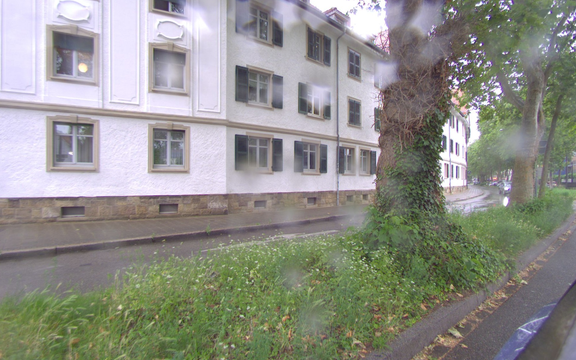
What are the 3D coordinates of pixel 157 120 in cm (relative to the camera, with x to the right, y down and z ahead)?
(-501, -221, 1163)

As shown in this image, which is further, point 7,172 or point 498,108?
point 498,108

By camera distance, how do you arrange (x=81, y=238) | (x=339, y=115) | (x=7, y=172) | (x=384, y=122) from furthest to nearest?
(x=339, y=115) → (x=7, y=172) → (x=81, y=238) → (x=384, y=122)

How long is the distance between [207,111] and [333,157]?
26.2 feet

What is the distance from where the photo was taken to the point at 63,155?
10883 millimetres

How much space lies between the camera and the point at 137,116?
1129cm

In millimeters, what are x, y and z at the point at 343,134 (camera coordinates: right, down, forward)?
(3261, -2580, 18159)

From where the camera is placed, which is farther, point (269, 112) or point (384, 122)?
point (269, 112)

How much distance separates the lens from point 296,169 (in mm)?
15430

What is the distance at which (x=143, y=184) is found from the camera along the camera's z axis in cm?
1147

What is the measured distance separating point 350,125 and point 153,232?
13630 millimetres

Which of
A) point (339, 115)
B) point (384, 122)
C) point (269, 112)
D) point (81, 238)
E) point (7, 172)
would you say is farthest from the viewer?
point (339, 115)

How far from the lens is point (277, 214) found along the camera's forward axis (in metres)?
12.8

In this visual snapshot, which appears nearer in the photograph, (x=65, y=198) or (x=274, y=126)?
(x=65, y=198)

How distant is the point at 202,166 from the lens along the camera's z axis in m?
12.4

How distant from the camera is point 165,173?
1179 cm

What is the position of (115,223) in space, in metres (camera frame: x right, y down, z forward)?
(-5.79, 1.42, 10.14)

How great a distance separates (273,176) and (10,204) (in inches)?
379

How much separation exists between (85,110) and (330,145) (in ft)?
38.3

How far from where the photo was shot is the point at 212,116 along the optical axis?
41.1 ft

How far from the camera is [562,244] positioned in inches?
276

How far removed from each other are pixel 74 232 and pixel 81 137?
13.9 feet

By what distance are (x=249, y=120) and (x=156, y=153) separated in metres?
4.19
